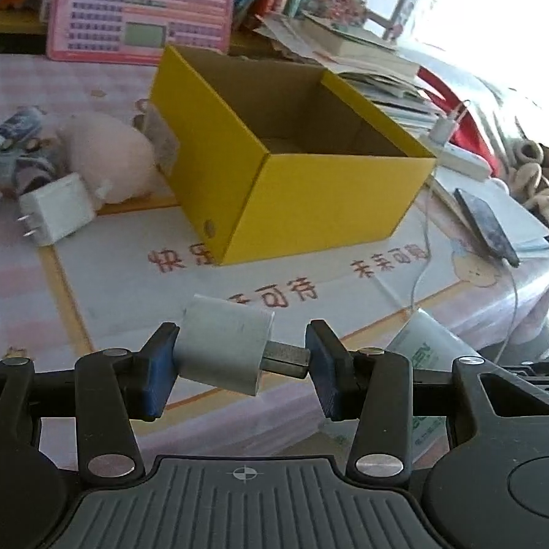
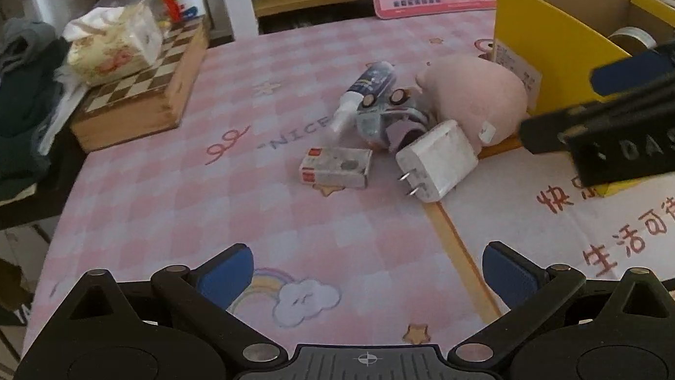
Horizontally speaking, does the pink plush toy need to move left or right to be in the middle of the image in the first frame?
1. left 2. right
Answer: 2
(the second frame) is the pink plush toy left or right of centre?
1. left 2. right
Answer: 2
